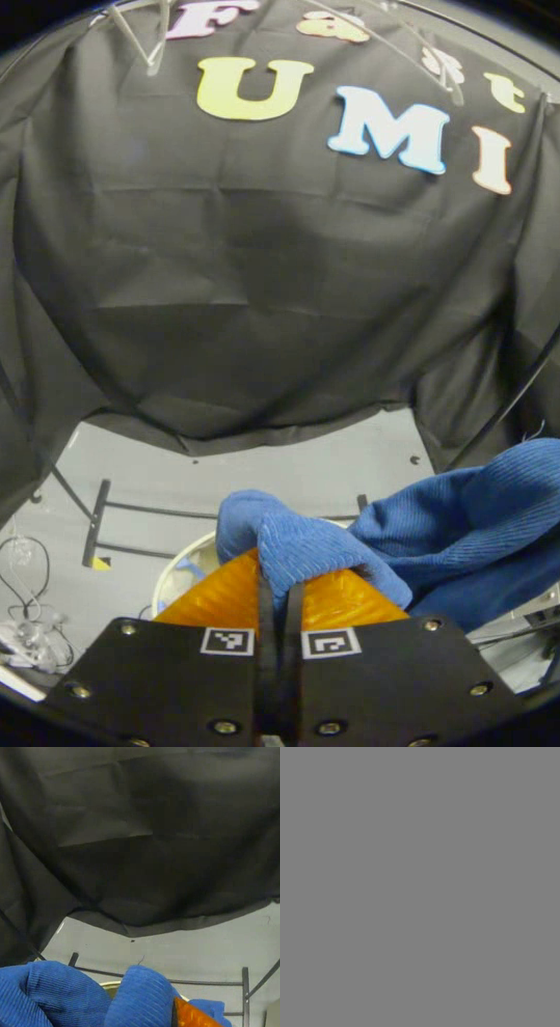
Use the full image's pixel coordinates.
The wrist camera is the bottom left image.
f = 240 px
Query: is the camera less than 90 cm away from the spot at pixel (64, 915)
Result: No.
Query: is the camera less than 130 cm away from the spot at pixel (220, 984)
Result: Yes.
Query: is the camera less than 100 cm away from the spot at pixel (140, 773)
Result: Yes.
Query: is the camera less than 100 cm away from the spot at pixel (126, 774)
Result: Yes.
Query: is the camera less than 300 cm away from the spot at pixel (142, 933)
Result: Yes.
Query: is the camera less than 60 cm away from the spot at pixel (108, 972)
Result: No.
